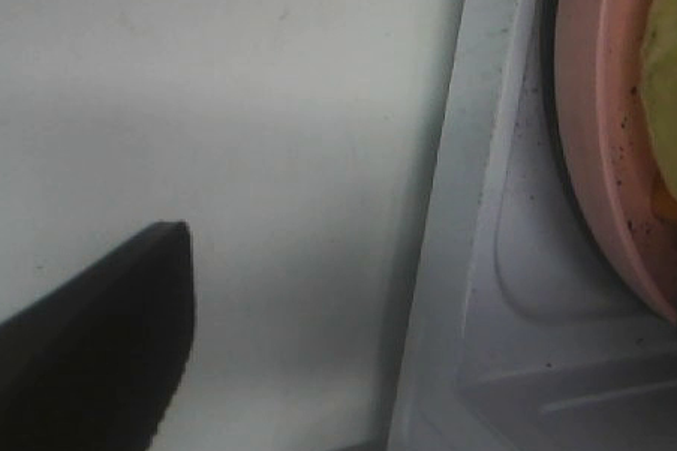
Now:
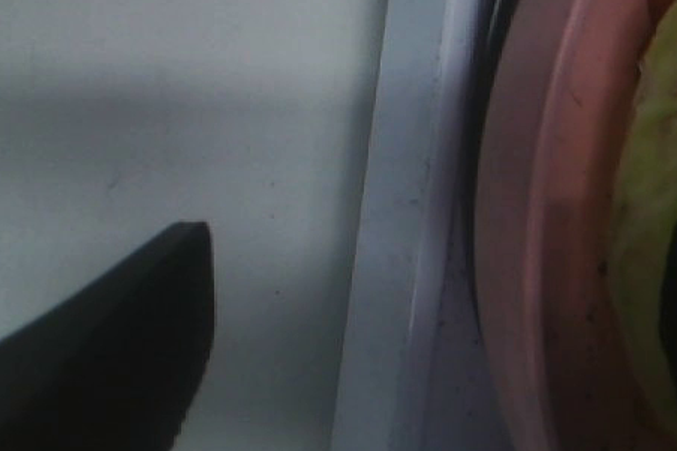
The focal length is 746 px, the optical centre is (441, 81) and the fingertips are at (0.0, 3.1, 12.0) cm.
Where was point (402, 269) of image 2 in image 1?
[492, 79]
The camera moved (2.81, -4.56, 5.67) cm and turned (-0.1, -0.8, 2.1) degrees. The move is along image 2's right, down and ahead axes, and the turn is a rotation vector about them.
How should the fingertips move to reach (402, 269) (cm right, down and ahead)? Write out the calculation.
In image 1: (492, 79)
Lens distortion: small
Without the rotation = (492, 79) rotated by (0.1, 0.8, -2.1) degrees = (502, 76)
Disparity in y = 76 - 269 = -193 px
Pixels from centre = 76 - 81 = -5 px
Depth = (focal length * move down - pixels from centre * move ahead) / disparity = (746 * (-4.56) - (-5) * 5.67) / (-193) = (-3401.76 - (-28.35)) / (-193) = -3373.41 / (-193) = 17.5 cm
Right of the camera = (x - centre x) * depth / focal length = (402 - 441) * 17.5 / 746 = -0.9 cm
Down from the camera = (y - centre y) * depth / focal length = (269 - 81) * 17.5 / 746 = 4.4 cm
From the fingertips = (right, down, depth) - fingertips = (-0.9, 4.4, 17.5) - (0.0, 3.1, 12.0) = (-0.9, 1.3, 5.5) cm
Between the fingers? no
